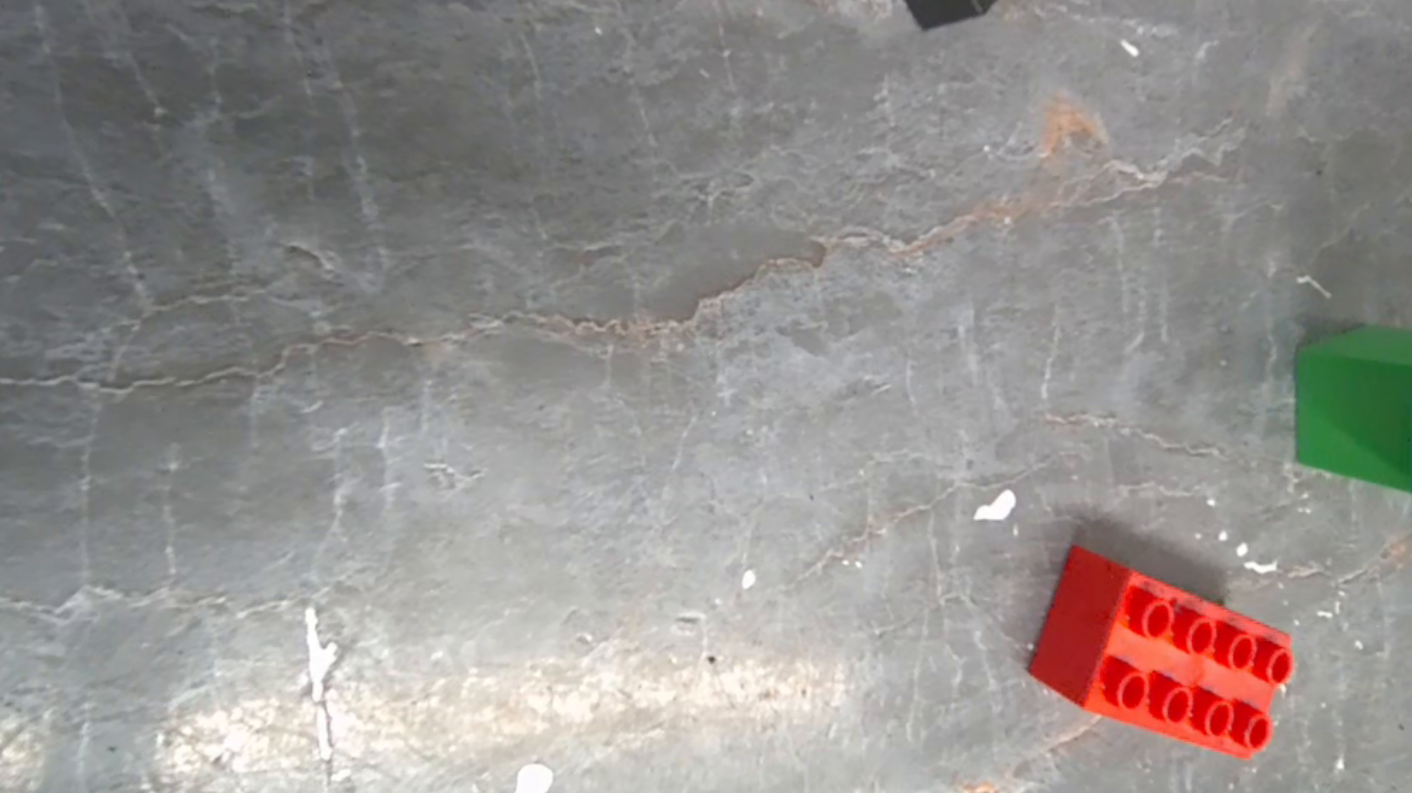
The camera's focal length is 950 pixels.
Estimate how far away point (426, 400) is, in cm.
16.3
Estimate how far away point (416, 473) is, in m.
0.164
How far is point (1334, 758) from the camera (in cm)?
29.0
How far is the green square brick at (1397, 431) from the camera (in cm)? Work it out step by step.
Real size ≈ 3.8 cm
Opposite edges: (1392, 487), (1409, 329)
Size in the image = √((1409 − 1392)² + (487 − 329)²) = 159 px
Depth = focal length × real size / size in the image = 950 × 3.8 / 159 = 22.7 cm
